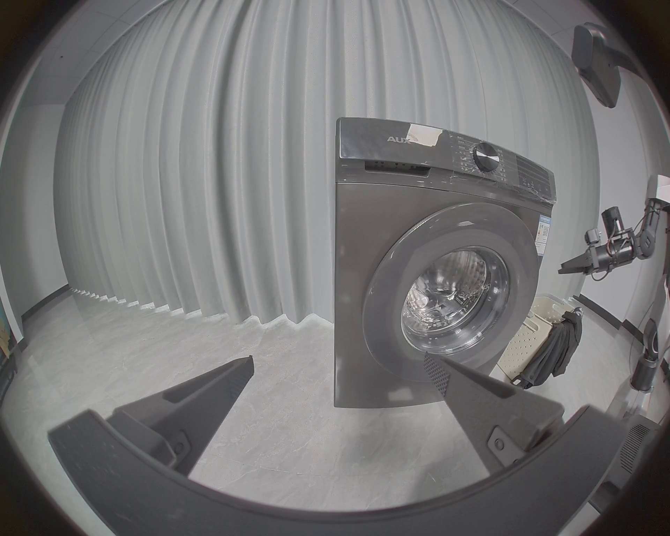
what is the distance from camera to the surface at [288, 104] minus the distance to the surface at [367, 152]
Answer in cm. Around 35.8 centimeters, I think.
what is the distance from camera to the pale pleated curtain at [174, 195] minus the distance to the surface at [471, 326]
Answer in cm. Around 32.7 centimeters, I think.
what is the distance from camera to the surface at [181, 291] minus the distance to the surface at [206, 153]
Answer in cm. Around 28.5 centimeters, I think.
